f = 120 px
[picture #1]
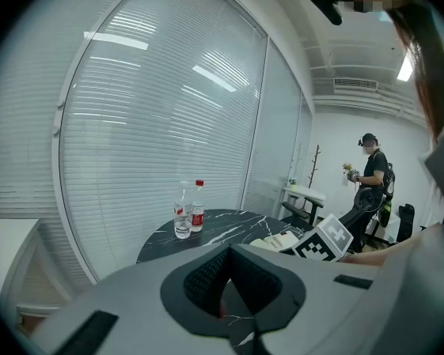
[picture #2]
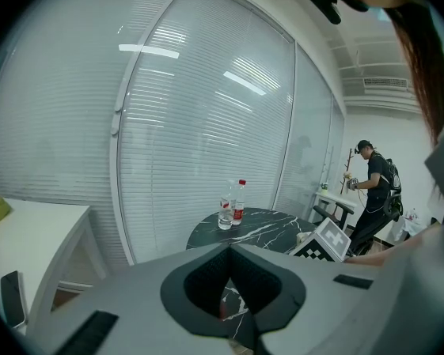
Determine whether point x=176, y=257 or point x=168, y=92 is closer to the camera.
Point x=176, y=257
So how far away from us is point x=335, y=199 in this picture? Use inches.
45.5 in
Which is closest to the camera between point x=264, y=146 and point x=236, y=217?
Point x=236, y=217
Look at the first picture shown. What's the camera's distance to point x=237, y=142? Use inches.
32.1 in
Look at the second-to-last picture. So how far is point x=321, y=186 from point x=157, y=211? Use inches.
119.3 in
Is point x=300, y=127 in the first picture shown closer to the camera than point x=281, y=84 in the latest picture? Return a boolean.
False
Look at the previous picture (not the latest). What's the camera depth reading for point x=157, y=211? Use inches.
22.2 in
